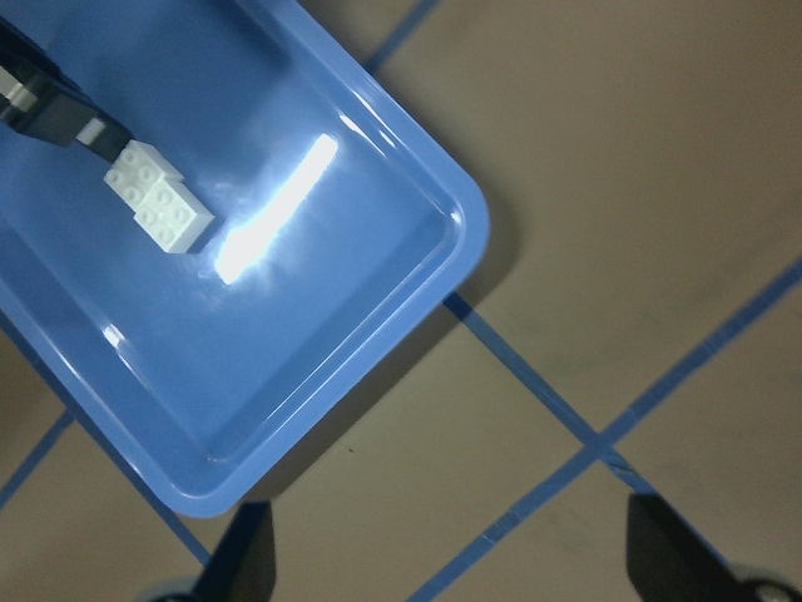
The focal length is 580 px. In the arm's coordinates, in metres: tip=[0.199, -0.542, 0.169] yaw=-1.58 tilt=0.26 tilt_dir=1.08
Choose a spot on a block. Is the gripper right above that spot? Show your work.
Block: at (173, 218)
Spot straight below the gripper: (496, 403)
Offset right in the image: about -0.187 m
Offset up in the image: about 0.111 m
Image right, in the arm's axes = (cos(yaw), sin(yaw)) = (cos(-1.58), sin(-1.58)) = (-0.009, -1.000)
Image up, in the arm's axes = (-sin(yaw), cos(yaw)) = (1.000, -0.009)
Move = offset right * image right + offset up * image up = -0.187 * (-0.009, -1.000) + 0.111 * (1.000, -0.009) = (0.113, 0.186) m
New position = tip + move = (0.199, -0.542) + (0.113, 0.186) = (0.312, -0.356) m
Length of the move = sqrt(0.113^2 + 0.186^2) = 0.218 m
Lined up (within 0.02 m)? 0.218 >= 0.02, so no
